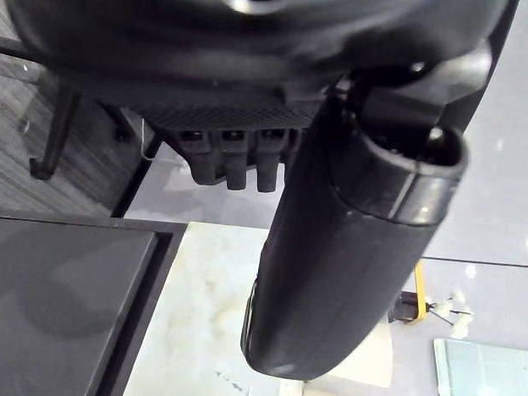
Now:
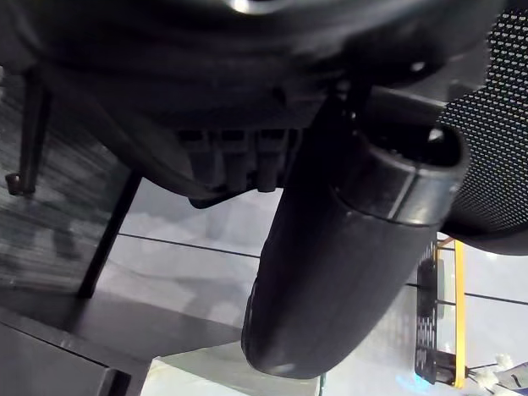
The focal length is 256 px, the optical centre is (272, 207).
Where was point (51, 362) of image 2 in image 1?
[120, 227]
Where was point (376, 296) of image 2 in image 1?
on the gripper
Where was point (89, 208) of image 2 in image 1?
[93, 202]
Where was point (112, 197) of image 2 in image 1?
[113, 195]
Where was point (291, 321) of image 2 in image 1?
on the gripper
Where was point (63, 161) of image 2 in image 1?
[76, 155]
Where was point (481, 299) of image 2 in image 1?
[434, 253]
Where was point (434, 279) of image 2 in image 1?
hidden
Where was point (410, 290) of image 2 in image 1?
hidden
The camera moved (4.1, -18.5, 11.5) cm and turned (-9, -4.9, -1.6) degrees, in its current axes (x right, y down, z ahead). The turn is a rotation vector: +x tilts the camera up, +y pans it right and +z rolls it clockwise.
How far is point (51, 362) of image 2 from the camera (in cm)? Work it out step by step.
Same point in image 1: (120, 227)
Lens distortion: small
Without the rotation = (120, 227) rotated by (9, 4.9, 1.6) degrees = (148, 183)
Disparity in y = 183 - 362 = -179 px
Pixels from centre = 183 - 207 = -24 px
Depth = (focal length × move down - pixels from centre × move ahead) / disparity = (256 × (-18.5) - (-24) × 11.5) / (-179) = (-4736 - (-276)) / (-179) = -4460 / (-179) = 24.9 cm
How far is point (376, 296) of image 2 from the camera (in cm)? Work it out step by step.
Same point in image 1: it moves with the camera, so can't triangulate
Estimated depth ≈ 6.3 cm
